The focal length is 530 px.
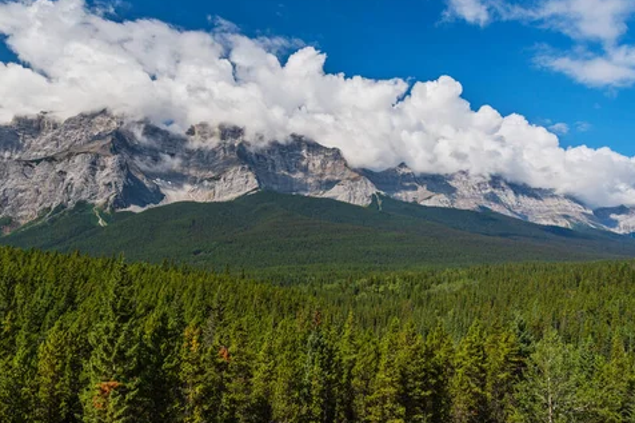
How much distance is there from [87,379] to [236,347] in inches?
581

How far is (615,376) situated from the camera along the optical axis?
62197 millimetres

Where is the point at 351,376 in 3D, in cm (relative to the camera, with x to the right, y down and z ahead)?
(350, 1731, 5538)

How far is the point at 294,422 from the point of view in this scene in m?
43.6

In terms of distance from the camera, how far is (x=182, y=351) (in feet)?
157

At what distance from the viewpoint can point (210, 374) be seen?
45082 millimetres

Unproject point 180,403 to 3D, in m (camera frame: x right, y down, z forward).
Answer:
(-11.37, 16.00, 43.48)

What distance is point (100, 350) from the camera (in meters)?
30.2

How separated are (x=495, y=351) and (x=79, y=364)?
42.2 metres

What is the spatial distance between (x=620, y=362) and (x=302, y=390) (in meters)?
46.0

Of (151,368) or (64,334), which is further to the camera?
(64,334)

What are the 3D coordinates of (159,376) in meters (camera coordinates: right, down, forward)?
(-11.26, 11.81, 37.14)

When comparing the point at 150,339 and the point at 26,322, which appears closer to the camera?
the point at 150,339

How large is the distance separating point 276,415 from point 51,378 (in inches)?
706

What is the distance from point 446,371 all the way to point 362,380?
11340 mm

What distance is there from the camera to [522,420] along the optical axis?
110 ft

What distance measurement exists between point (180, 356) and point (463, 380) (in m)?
28.2

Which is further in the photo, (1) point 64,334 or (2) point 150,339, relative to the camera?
(1) point 64,334

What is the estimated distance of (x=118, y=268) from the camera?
3223cm

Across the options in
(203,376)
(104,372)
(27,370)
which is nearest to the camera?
(104,372)

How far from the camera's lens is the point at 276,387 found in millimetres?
46301

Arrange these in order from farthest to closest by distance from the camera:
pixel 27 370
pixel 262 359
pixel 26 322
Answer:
1. pixel 26 322
2. pixel 262 359
3. pixel 27 370

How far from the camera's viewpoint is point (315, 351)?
51.3 m
